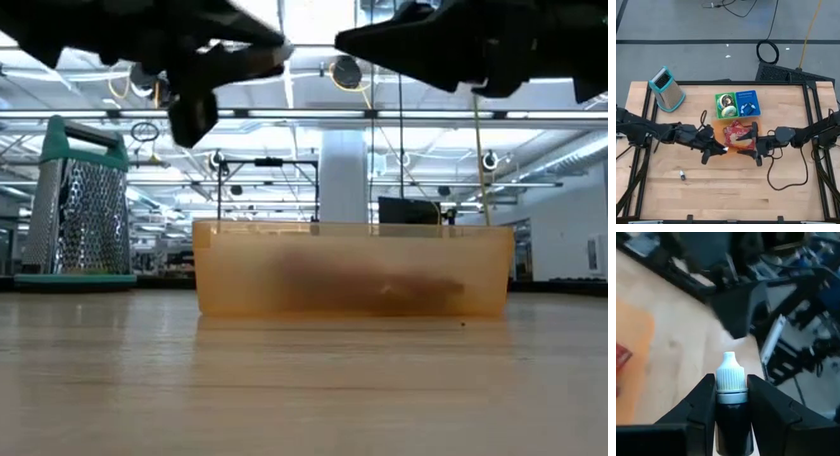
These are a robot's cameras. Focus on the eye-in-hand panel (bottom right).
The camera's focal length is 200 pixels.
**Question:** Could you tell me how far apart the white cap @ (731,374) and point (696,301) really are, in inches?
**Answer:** Around 19.0 inches

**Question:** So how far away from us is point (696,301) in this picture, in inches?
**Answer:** Around 21.9 inches

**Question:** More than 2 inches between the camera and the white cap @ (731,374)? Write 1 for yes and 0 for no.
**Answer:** 1

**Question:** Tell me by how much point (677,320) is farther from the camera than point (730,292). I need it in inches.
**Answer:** Around 9.8 inches

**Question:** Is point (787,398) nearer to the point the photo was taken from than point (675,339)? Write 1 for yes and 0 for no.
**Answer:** 1

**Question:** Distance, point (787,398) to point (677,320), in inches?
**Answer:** Around 15.6 inches

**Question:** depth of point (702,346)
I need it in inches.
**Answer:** Around 17.4 inches

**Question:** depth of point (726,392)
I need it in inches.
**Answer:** Around 3.8 inches

